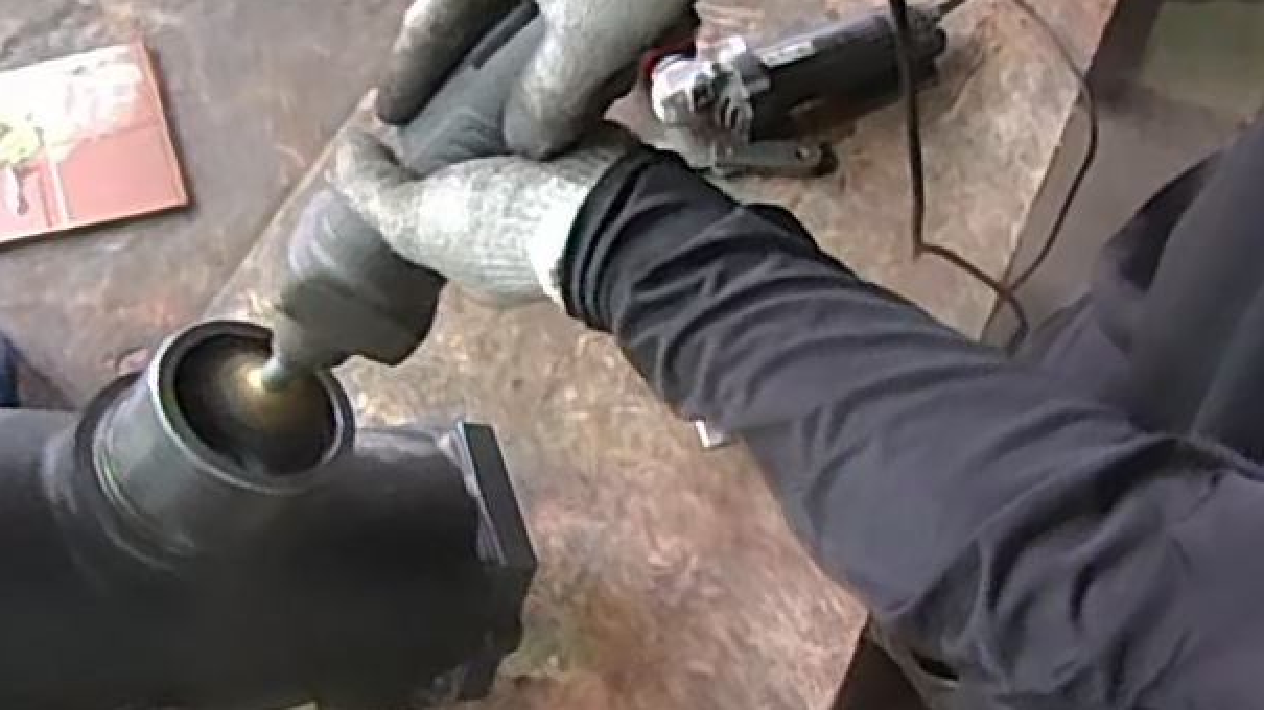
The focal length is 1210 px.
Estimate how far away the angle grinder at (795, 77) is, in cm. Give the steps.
Edge pixels: (649, 99), (947, 43)
Real size ≈ 26.6 cm
Size in the image = √((947 − 649)² + (99 − 43)²) = 303 px
Distance = focal length × real size ÷ size in the image = 1210 × 26.6 ÷ 303 = 106.2 cm
